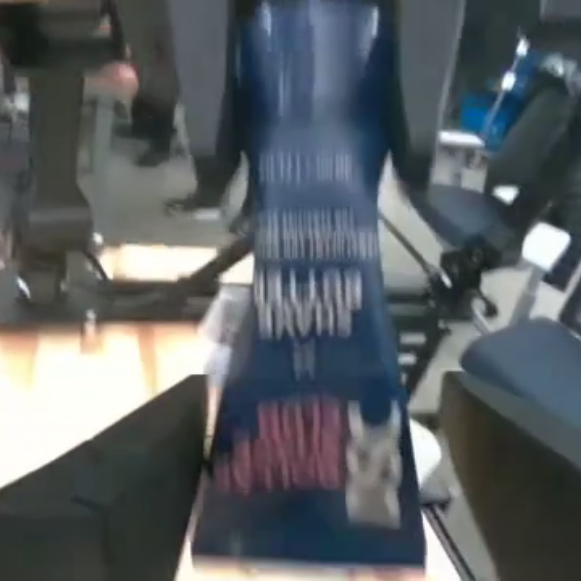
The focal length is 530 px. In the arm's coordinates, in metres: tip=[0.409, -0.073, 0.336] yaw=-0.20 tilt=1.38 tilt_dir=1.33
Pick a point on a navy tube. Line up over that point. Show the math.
Navy tube: pixel (313, 323)
Going straight down, the gripper lands at: (332, 386)
Offset right in the image ≈ -0.010 m
Offset up in the image ≈ -0.011 m (measured parallel to the ground, though from here the point appears above the landing spot)
Image right, in the arm's axes = (cos(yaw), sin(yaw)) = (cos(-0.20), sin(-0.20)) = (0.980, -0.199)
Image up, in the arm's axes = (-sin(yaw), cos(yaw)) = (0.199, 0.980)
Move = offset right × image right + offset up × image up = -0.010 × (0.980, -0.199) + (-0.011) × (0.199, 0.980) = (-0.012, -0.009) m
Goal = tip + move = (0.409, -0.073) + (-0.012, -0.009) = (0.397, -0.082) m
Distance to move = √((-0.012)² + (-0.009)²) = 0.015 m
Already lined up (within 0.02 m)? 0.015 < 0.02, so yes
